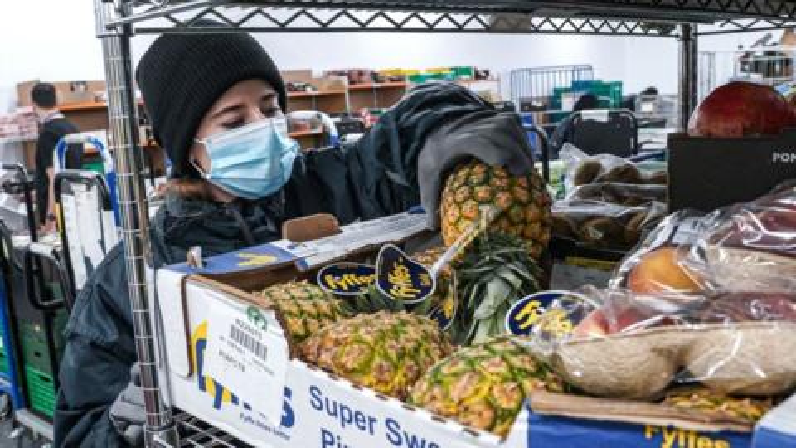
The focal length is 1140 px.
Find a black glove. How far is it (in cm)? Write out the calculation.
Location: (468, 145)
Opposite edges: (418, 181), (521, 125)
Size in the image = sqrt((521 - 418)^2 + (181 - 125)^2) = 117 px
Physical size ≈ 12.7 cm
Depth = focal length * physical size / size in the image = 1140 * 12.7 / 117 = 123.7 cm
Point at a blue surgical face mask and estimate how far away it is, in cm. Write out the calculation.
Location: (251, 158)
Opposite edges: (199, 171), (297, 146)
Size in the image = sqrt((297 - 199)^2 + (171 - 146)^2) = 101 px
Physical size ≈ 14.2 cm
Depth = focal length * physical size / size in the image = 1140 * 14.2 / 101 = 160.3 cm
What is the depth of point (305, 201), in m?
1.730
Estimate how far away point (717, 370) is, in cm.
82.3
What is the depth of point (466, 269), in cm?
110.9
